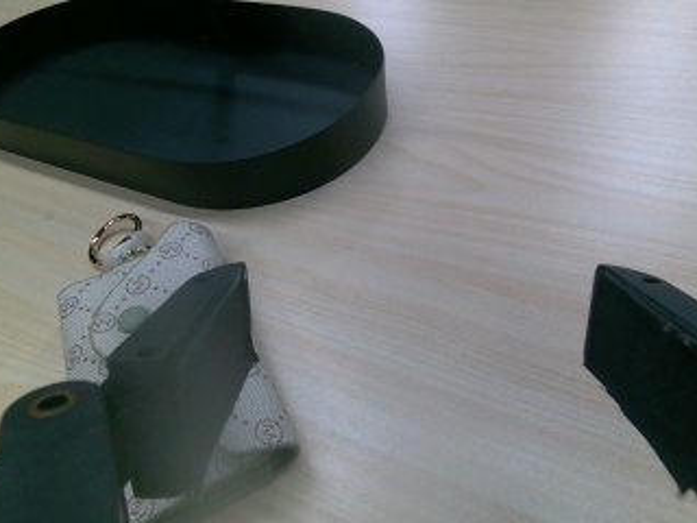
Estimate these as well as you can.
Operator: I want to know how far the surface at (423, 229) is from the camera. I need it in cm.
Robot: 21.1 cm
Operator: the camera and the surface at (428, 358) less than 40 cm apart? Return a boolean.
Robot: True
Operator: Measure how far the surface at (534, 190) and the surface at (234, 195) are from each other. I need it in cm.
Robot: 14.2 cm
